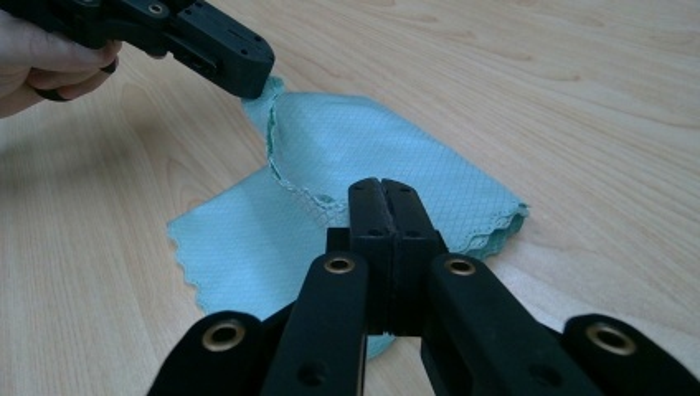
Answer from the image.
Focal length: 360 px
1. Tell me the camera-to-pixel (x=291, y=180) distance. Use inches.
6.1 inches
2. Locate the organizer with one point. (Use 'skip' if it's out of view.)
skip
